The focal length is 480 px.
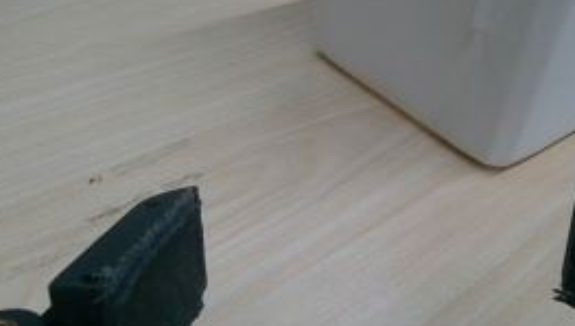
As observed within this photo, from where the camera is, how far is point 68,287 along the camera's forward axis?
0.068m

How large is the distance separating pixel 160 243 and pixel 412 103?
197mm

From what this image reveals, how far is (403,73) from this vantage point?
24.9 centimetres

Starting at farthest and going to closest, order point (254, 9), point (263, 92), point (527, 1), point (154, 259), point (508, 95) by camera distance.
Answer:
point (254, 9) → point (263, 92) → point (508, 95) → point (527, 1) → point (154, 259)

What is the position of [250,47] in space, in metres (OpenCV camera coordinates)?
(-0.024, -0.079, 0.332)

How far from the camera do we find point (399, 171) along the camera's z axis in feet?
0.764

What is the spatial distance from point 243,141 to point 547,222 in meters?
0.155

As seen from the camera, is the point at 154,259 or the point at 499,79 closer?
the point at 154,259

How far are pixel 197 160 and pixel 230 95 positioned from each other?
0.060 meters

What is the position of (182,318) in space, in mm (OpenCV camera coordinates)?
(-19, 29, 91)

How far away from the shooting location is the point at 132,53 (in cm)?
32.9

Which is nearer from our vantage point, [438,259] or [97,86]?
[438,259]

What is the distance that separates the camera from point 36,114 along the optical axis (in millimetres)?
280

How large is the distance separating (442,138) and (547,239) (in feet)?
0.255

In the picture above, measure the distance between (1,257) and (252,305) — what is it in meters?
0.107

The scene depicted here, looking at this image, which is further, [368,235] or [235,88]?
[235,88]

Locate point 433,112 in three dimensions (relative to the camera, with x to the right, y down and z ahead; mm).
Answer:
(76, -26, 241)

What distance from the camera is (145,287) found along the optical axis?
7.6 centimetres

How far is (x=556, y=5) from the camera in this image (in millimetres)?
174

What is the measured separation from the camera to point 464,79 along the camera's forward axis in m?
0.216

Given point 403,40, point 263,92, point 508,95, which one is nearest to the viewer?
point 508,95

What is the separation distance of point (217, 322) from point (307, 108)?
13.9cm

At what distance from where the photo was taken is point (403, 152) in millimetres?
243
